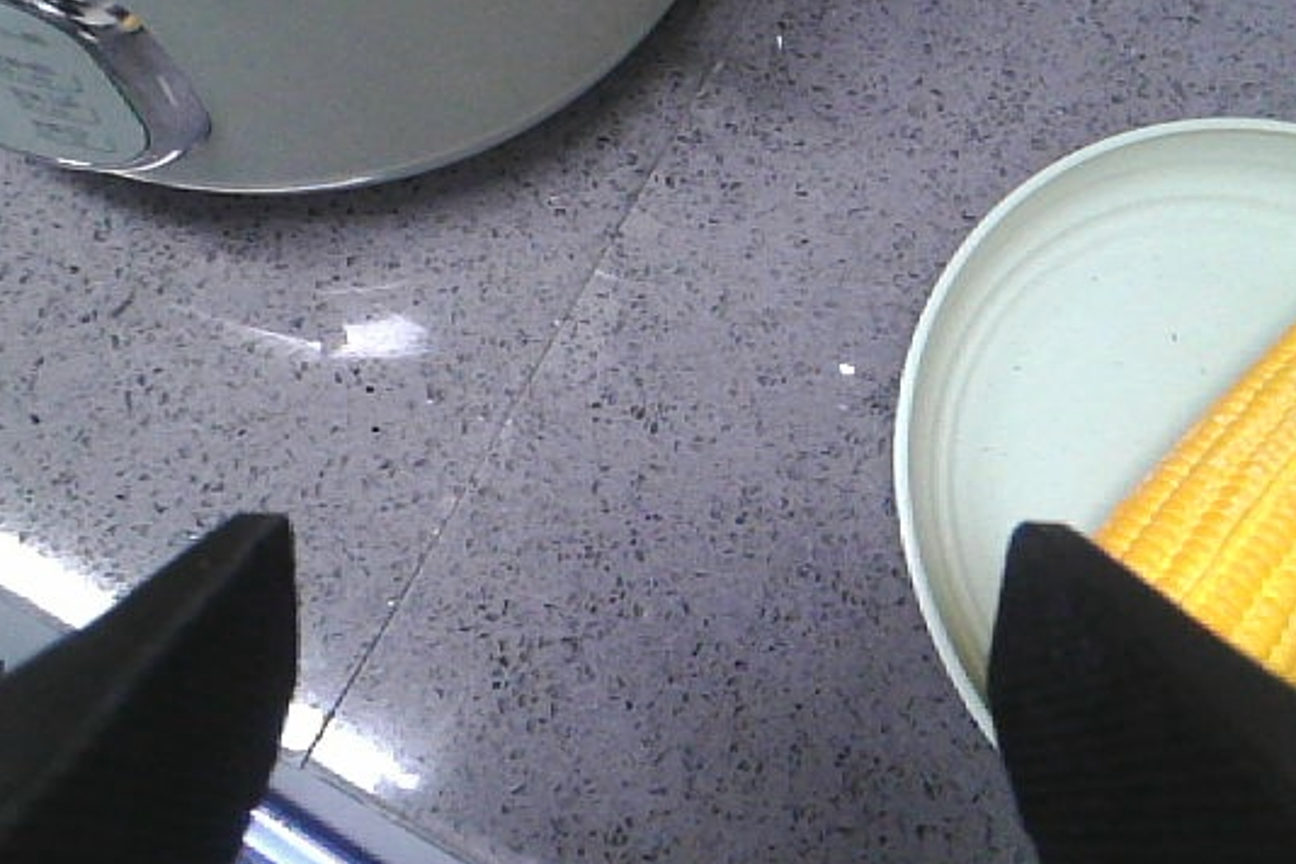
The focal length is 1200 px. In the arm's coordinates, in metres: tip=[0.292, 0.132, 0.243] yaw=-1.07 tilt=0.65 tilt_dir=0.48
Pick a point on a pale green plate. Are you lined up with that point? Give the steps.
Pale green plate: at (1044, 372)
Where the gripper would land if it went straight down: (622, 639)
Offset right in the image ≈ 0.109 m
Offset up in the image ≈ 0.069 m
Image right, in the arm's axes = (cos(yaw), sin(yaw)) = (cos(-1.07), sin(-1.07)) = (0.480, -0.877)
Image up, in the arm's axes = (-sin(yaw), cos(yaw)) = (0.877, 0.480)
Move = offset right × image right + offset up × image up = 0.109 × (0.480, -0.877) + 0.069 × (0.877, 0.480) = (0.113, -0.062) m
New position = tip + move = (0.292, 0.132) + (0.113, -0.062) = (0.405, 0.070) m
Length of the move = √(0.113² + (-0.062)²) = 0.129 m
Lined up (within 0.02 m)? 0.129 ≥ 0.02, so no
